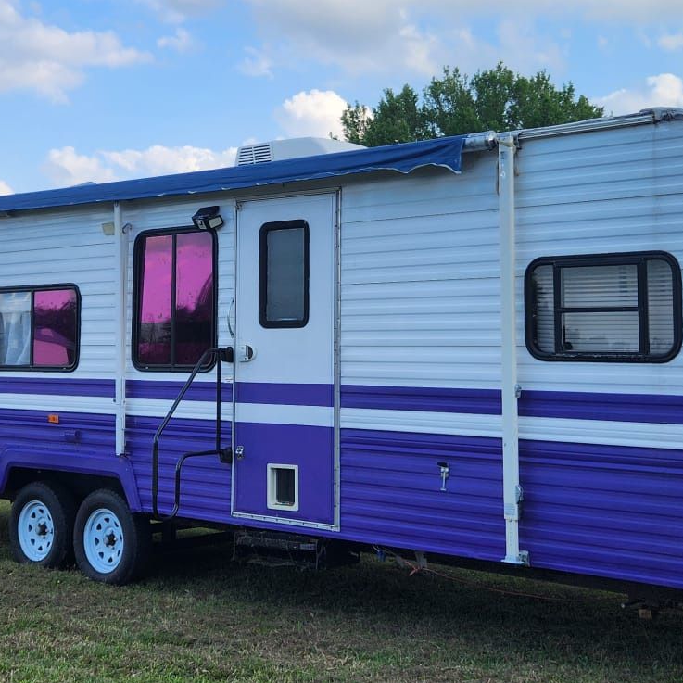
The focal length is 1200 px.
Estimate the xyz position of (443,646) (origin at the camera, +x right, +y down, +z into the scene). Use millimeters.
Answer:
(587, 1763, 7141)

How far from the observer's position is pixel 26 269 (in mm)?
9490

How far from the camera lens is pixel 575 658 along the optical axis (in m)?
6.89

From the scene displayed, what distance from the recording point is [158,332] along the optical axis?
864 centimetres

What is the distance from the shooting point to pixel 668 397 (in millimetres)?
6238

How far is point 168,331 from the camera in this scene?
28.2 ft

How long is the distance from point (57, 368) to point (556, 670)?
4.52 metres

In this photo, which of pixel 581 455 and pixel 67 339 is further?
pixel 67 339

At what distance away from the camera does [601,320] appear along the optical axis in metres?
6.49

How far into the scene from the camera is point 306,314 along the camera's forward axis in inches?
307

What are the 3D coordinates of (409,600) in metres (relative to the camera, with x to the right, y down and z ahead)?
(0.46, 1.77, 8.44)

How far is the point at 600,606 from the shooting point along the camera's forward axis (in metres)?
8.18

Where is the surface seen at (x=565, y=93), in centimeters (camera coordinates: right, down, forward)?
(804, -892, 4296)

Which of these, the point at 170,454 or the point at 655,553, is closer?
the point at 655,553

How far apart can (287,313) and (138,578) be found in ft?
7.93

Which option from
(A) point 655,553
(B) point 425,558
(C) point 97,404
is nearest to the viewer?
(A) point 655,553

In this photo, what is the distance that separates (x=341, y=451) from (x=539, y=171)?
7.07ft

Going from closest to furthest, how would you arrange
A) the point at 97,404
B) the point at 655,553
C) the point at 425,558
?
the point at 655,553 < the point at 425,558 < the point at 97,404

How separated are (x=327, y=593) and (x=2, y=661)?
272 centimetres

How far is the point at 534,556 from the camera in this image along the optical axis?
6.70 m

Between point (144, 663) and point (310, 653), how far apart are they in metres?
0.95

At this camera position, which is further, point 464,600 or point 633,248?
point 464,600

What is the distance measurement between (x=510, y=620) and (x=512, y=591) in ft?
1.41
